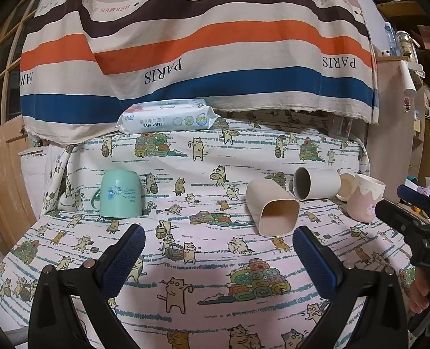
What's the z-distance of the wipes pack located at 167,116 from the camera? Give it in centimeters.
32.5cm
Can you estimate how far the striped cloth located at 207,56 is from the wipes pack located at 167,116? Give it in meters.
0.186m
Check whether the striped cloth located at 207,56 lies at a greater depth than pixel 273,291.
yes
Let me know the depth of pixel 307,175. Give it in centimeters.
37.8cm
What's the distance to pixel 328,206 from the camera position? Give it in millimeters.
346mm
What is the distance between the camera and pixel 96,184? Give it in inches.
13.2in
